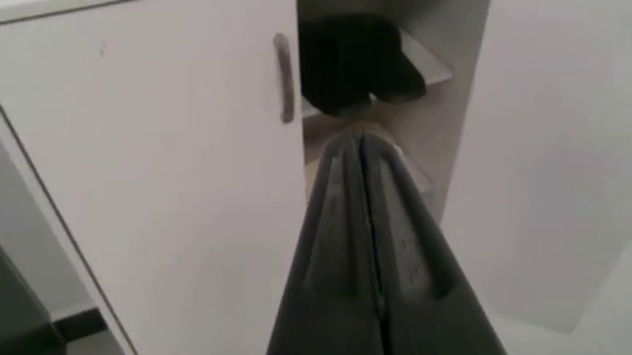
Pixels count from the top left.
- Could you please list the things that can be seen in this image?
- In view are a white cabinet with a curved handle, shelves, a dark item on a shelf, and a black gripper.
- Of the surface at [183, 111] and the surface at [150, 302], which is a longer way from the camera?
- The surface at [150, 302] lies farther out.
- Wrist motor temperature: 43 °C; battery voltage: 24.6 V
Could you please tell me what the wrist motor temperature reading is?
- The wrist motor temperature is 43 °C.
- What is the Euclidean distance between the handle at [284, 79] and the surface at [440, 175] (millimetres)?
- Approximately 283mm.
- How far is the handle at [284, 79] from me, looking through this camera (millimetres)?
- It's 369mm away.
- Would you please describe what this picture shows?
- A dark gripper points toward a white cabinet that stands partly open, with a dark item resting on a shelf inside.
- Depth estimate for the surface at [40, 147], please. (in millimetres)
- About 319mm.
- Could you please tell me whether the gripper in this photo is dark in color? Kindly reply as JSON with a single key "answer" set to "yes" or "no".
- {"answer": "yes"}
